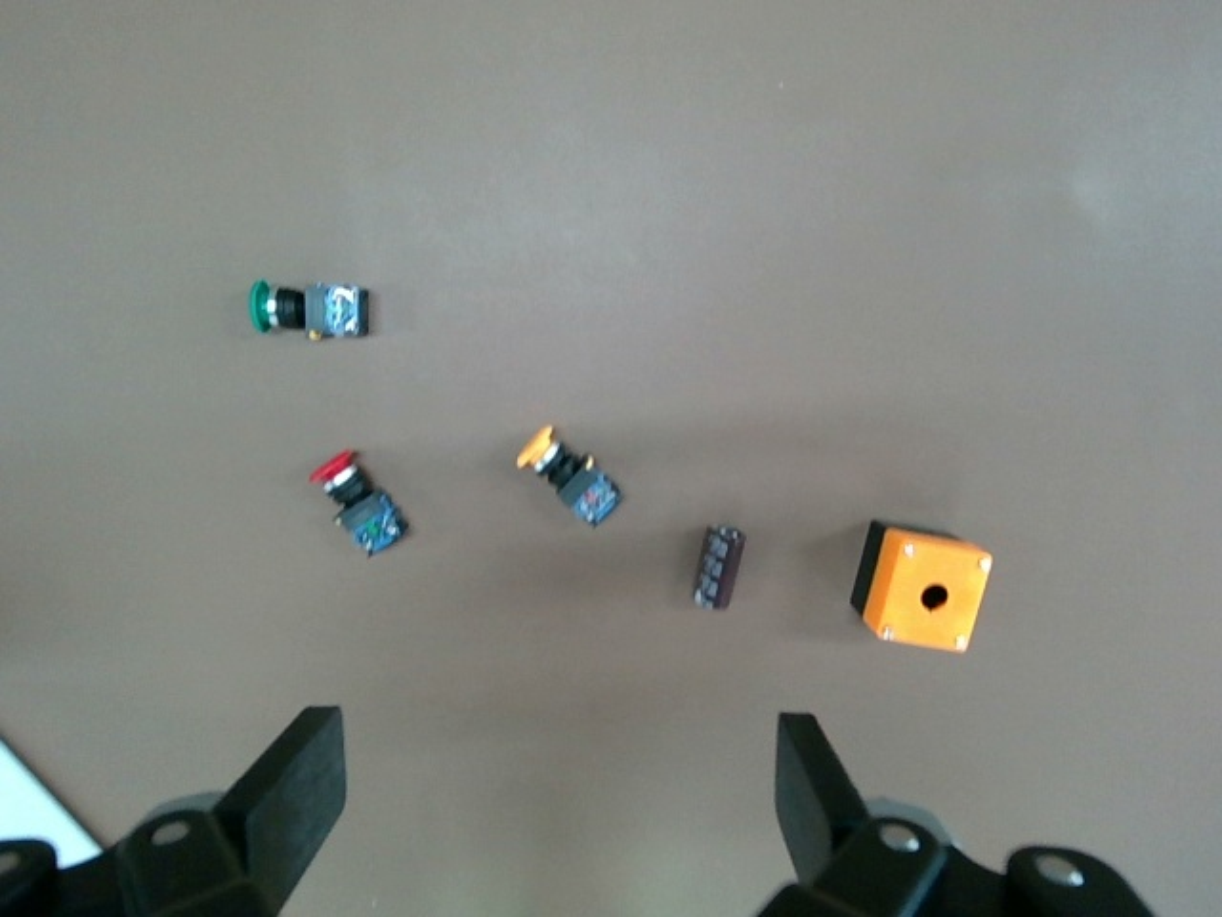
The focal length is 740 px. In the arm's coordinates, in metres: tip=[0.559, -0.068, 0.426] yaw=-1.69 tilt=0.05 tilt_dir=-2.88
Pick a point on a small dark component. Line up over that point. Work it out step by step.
Small dark component: at (722, 543)
Where the gripper would land: (587, 451)
Error right in the image ≈ 0.105 m
Error up in the image ≈ -0.070 m
Image right, in the arm's axes = (cos(yaw), sin(yaw)) = (cos(-1.69), sin(-1.69)) = (-0.119, -0.993)
Image up, in the arm's axes = (-sin(yaw), cos(yaw)) = (0.993, -0.119)
Move = error right * image right + error up * image up = 0.105 * (-0.119, -0.993) + (-0.070) * (0.993, -0.119) = (-0.082, -0.096) m
New position = tip + move = (0.559, -0.068) + (-0.082, -0.096) = (0.477, -0.164) m
Distance to move = sqrt((-0.082)^2 + (-0.096)^2) = 0.126 m
Lined up to begin with (within 0.02 m)? 0.126 >= 0.02, so no
